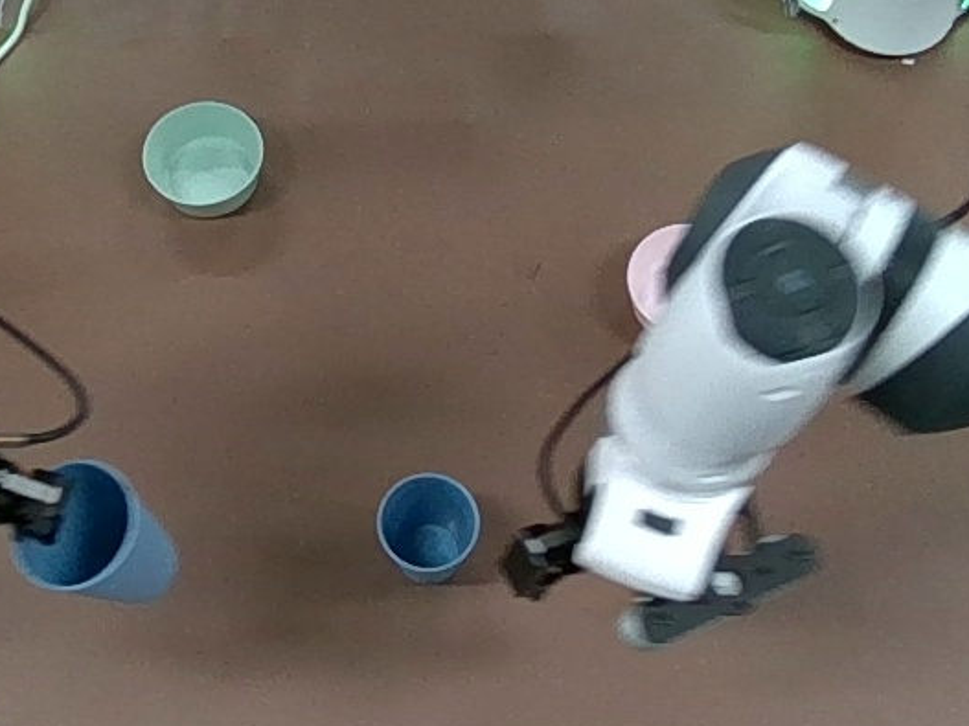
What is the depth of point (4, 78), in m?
1.291
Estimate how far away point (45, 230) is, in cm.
122.8
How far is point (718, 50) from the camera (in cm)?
128.7
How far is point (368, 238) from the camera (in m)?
1.217
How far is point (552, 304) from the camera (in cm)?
118.8
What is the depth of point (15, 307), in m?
1.195
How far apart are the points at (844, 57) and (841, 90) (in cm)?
4.7
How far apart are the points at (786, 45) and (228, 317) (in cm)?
65.9
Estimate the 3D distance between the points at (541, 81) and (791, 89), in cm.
26.1
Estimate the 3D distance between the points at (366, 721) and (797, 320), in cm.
64.5
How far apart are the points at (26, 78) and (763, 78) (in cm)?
78.0
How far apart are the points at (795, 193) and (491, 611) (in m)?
0.591
